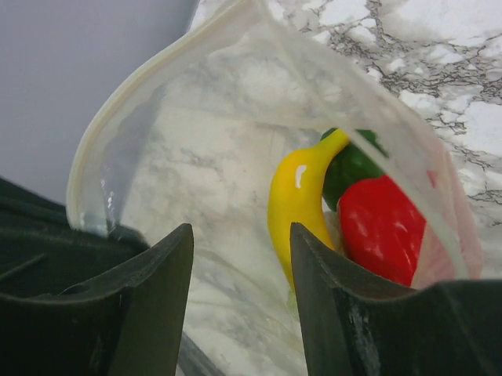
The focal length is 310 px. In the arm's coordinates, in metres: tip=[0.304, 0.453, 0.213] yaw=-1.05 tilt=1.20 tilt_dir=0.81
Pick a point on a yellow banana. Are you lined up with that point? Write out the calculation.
Yellow banana: at (295, 199)
Where the gripper would land, going straight down: (279, 235)
Gap right in the image ≈ 0.011 m
Gap up in the image ≈ 0.020 m
Image right, in the arm's axes = (cos(yaw), sin(yaw)) = (cos(-1.05), sin(-1.05)) = (0.498, -0.867)
Image up, in the arm's axes = (-sin(yaw), cos(yaw)) = (0.867, 0.498)
Move = gap right × image right + gap up × image up = 0.011 × (0.498, -0.867) + 0.020 × (0.867, 0.498) = (0.023, 0.000) m
Target = tip + move = (0.304, 0.453) + (0.023, 0.000) = (0.327, 0.453) m
Length of the move = √(0.023² + 0.000²) = 0.023 m
Lined up (within 0.02 m)? 0.023 ≥ 0.02, so no
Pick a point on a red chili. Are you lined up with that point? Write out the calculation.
Red chili: at (382, 225)
Where the gripper would land, going straight down: (279, 235)
Gap right in the image ≈ 0.051 m
Gap up in the image ≈ 0.004 m
Image right, in the arm's axes = (cos(yaw), sin(yaw)) = (cos(-1.05), sin(-1.05)) = (0.498, -0.867)
Image up, in the arm's axes = (-sin(yaw), cos(yaw)) = (0.867, 0.498)
Move = gap right × image right + gap up × image up = 0.051 × (0.498, -0.867) + 0.004 × (0.867, 0.498) = (0.029, -0.042) m
Target = tip + move = (0.304, 0.453) + (0.029, -0.042) = (0.333, 0.411) m
Length of the move = √(0.029² + (-0.042)²) = 0.051 m
Lined up (within 0.02 m)? 0.051 ≥ 0.02, so no
